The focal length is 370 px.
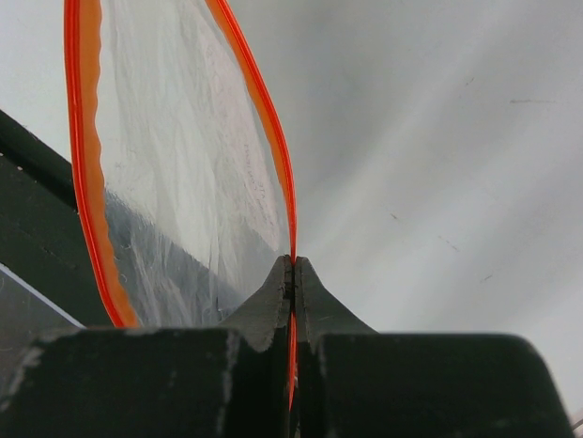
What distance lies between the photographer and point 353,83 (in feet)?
1.04

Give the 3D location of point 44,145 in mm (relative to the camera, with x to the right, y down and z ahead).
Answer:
(-260, -78, 389)

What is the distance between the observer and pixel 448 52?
0.30 metres

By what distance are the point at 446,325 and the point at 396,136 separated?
194 millimetres

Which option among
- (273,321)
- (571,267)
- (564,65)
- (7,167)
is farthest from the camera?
(7,167)

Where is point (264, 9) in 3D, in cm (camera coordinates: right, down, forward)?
(-2.3, -17.9, 31.4)

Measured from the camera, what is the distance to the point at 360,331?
0.247ft

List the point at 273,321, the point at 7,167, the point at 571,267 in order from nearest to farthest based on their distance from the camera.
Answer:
the point at 273,321
the point at 571,267
the point at 7,167

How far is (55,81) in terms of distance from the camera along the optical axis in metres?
0.36

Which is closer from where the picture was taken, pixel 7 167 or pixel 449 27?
pixel 449 27

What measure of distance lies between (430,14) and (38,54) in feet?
1.19

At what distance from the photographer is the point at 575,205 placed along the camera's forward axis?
1.035 ft

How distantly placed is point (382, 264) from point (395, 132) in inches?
4.94

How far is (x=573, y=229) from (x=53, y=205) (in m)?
0.52

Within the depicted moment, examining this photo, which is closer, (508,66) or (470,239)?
(508,66)

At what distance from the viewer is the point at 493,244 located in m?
0.34

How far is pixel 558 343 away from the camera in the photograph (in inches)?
13.92

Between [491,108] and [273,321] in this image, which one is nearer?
[273,321]

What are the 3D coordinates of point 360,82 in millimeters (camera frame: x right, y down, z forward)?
(60, -118, 317)

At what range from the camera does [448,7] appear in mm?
291

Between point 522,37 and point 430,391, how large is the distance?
0.35 meters

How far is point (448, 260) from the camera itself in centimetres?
34.8

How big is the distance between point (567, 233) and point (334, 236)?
208 mm
